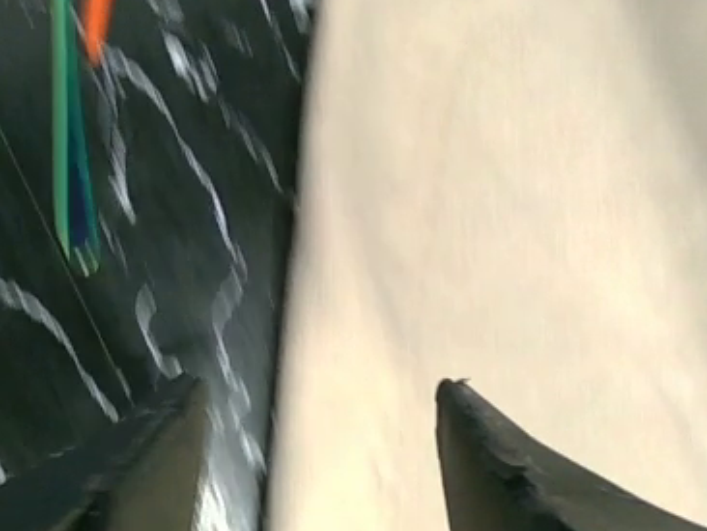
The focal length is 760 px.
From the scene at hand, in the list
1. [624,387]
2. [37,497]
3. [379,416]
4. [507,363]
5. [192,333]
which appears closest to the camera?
[37,497]

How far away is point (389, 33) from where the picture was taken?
0.310 metres

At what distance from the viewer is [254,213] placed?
281 millimetres

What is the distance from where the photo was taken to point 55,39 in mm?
258

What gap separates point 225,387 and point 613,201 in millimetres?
198

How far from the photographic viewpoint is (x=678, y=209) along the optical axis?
1.200 ft

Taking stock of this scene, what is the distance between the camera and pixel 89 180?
0.849 feet

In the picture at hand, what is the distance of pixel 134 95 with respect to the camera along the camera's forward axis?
0.878 ft

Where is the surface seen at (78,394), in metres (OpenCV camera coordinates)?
(-0.094, 0.044, 0.251)

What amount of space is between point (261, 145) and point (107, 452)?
0.651ft

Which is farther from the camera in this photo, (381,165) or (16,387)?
(381,165)

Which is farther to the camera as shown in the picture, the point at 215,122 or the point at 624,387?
the point at 624,387

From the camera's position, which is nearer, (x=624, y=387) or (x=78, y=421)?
(x=78, y=421)

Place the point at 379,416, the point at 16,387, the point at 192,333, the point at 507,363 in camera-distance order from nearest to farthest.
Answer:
the point at 16,387, the point at 192,333, the point at 379,416, the point at 507,363

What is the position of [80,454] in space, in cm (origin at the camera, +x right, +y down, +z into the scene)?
(-3.6, 2.5, 9.8)

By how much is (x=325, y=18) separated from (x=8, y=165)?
0.132m

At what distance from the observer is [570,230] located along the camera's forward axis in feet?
1.112

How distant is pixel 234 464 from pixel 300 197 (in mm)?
103

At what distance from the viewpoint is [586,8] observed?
0.352m

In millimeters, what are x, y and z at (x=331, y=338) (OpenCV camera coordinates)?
(-9, 28, 290)

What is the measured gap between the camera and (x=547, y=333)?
329 millimetres

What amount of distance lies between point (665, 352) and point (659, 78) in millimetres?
131

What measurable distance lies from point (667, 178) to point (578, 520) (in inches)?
12.55
